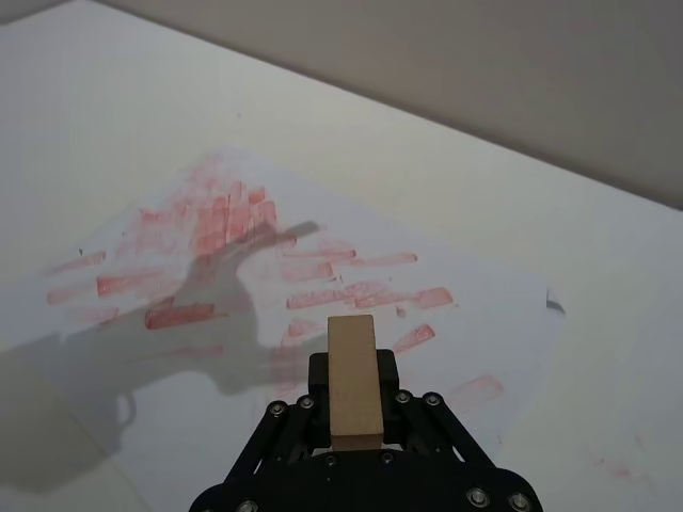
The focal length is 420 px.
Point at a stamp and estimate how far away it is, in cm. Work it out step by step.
Location: (352, 353)
Edge pixels: (328, 383), (379, 381)
Apparent span = √((379 − 328)² + (383 − 381)²) = 51 px
Actual span ≈ 1.8 cm
Depth = focal length × actual span ÷ apparent span = 420 × 1.8 ÷ 51 = 14.8 cm
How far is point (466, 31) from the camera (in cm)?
28.8
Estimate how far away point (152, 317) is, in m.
0.252
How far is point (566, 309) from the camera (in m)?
0.237
